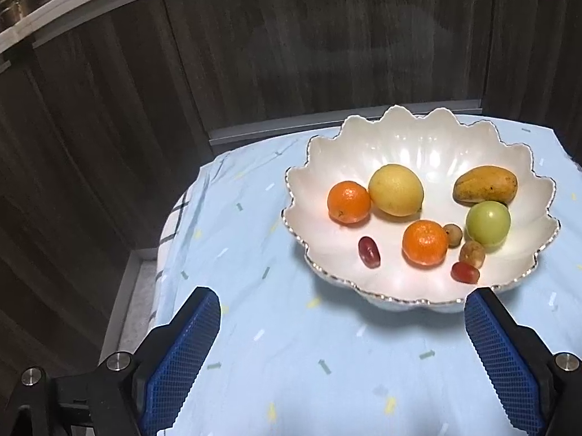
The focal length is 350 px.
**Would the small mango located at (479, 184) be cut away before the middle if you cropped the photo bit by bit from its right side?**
Yes.

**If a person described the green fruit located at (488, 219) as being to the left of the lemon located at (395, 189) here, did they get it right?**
No.

